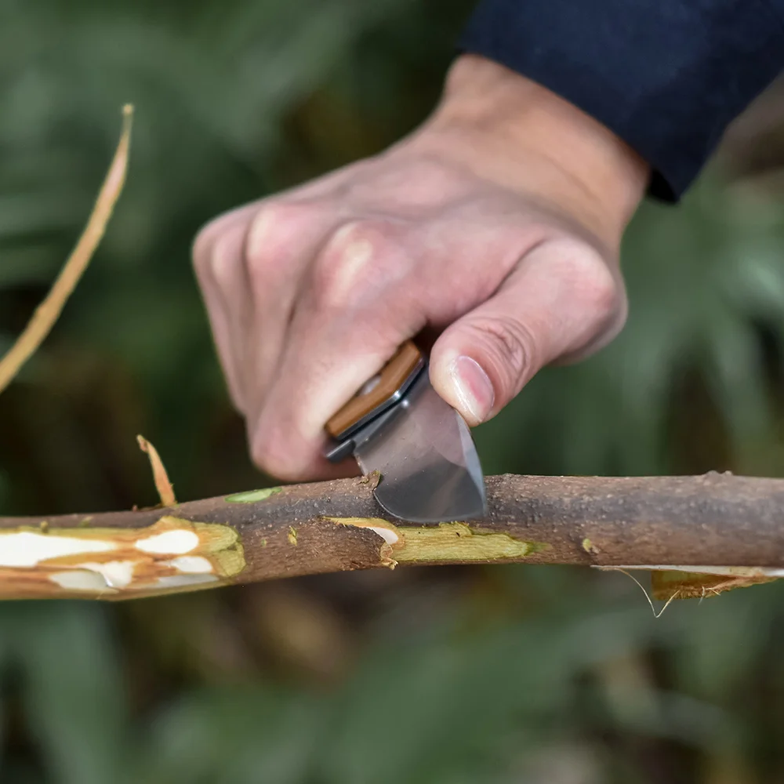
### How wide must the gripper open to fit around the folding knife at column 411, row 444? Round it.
roughly 0.03 m

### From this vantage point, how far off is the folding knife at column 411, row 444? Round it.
Around 0.34 m.

